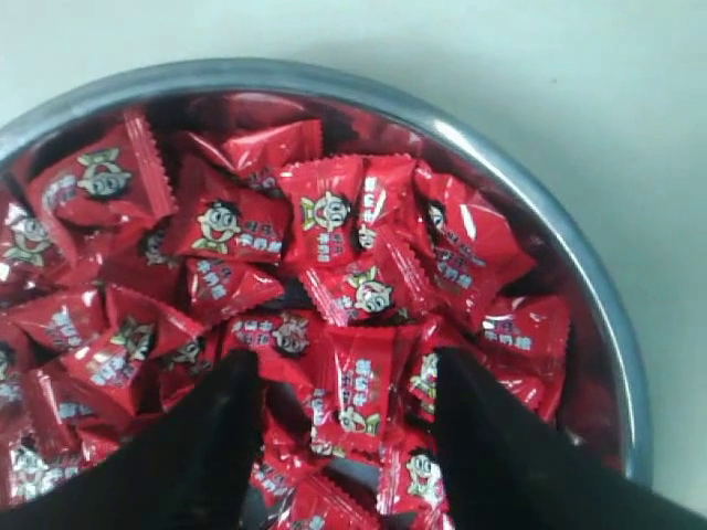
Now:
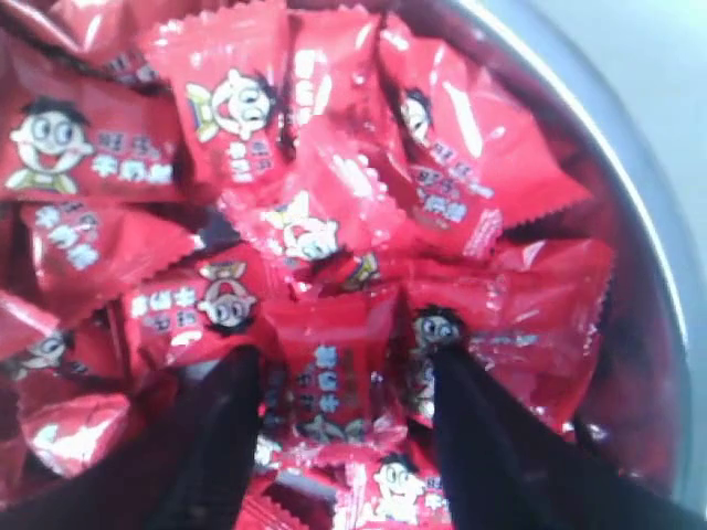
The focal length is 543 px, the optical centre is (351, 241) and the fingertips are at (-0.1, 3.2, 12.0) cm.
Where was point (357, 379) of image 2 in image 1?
[382, 385]
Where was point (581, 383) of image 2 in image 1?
[555, 394]
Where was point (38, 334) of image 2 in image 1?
[188, 338]
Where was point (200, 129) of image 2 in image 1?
[305, 223]
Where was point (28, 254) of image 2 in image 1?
[187, 288]
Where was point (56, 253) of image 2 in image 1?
[205, 288]
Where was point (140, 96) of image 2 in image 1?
[270, 201]
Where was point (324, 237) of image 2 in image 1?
[382, 296]
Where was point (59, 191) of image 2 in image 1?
[218, 252]
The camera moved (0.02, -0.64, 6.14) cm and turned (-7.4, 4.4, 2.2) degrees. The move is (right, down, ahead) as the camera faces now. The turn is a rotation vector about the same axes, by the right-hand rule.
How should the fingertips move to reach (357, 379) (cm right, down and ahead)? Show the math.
Same point in image 1: (382, 385)
Lens distortion: small
Without the rotation = (382, 385) rotated by (7.4, -4.4, -2.2) degrees = (344, 311)
Disparity in y = 311 - 379 = -68 px
Pixels from centre = 311 - 241 = 70 px
Depth = (focal length * move down - pixels from centre * move ahead) / disparity = (543 * (-0.64) - 70 * 6.14) / (-68) = (-347.52 - 429.8) / (-68) = -777.32 / (-68) = 11.4 cm
Right of the camera = (x - centre x) * depth / focal length = (357 - 351) * 11.4 / 543 = 0.1 cm
Down from the camera = (y - centre y) * depth / focal length = (379 - 241) * 11.4 / 543 = 2.9 cm
From the fingertips = (right, down, depth) - fingertips = (0.1, 2.9, 11.4) - (-0.1, 3.2, 12.0) = (0.2, -0.3, -0.6) cm
Between the fingers? yes
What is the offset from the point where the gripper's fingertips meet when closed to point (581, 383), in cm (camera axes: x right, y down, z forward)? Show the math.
Same point in image 1: (555, 394)
Lens distortion: small
Without the rotation = (555, 394) rotated by (7.4, -4.4, -2.2) degrees = (508, 311)
Disparity in x = 508 - 581 = -73 px
Pixels from centre = 508 - 351 = 157 px
Depth = (focal length * move right - pixels from centre * move ahead) / disparity = (543 * 0.02 - 157 * 6.14) / (-73) = (10.86 - 963.98) / (-73) = -953.12 / (-73) = 13.1 cm
Right of the camera = (x - centre x) * depth / focal length = (581 - 351) * 13.1 / 543 = 5.5 cm
Down from the camera = (y - centre y) * depth / focal length = (383 - 241) * 13.1 / 543 = 3.4 cm
From the fingertips = (right, down, depth) - fingertips = (5.5, 3.4, 13.1) - (-0.1, 3.2, 12.0) = (5.6, 0.2, 1.1) cm
Between the fingers? no
